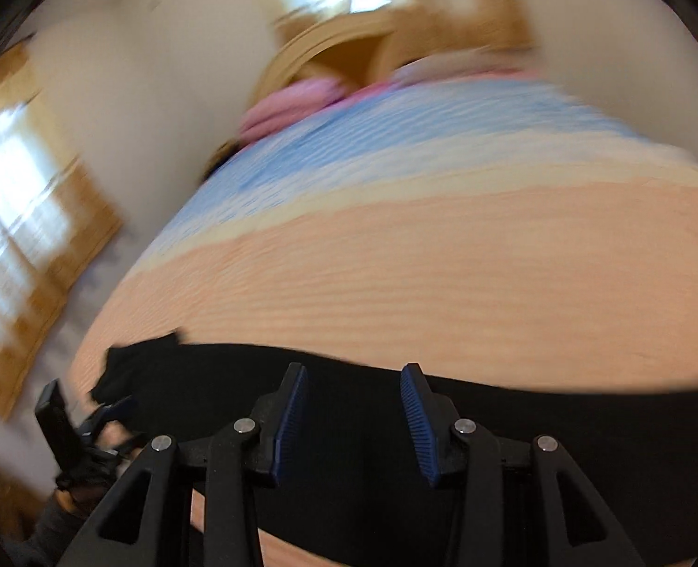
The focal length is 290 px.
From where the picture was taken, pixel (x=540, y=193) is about 0.272 m away.
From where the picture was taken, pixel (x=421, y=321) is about 0.211 m away.
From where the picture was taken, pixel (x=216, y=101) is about 1.719 m away.
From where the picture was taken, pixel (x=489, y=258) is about 0.230 m away.
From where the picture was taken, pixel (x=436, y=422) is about 0.074 m away.
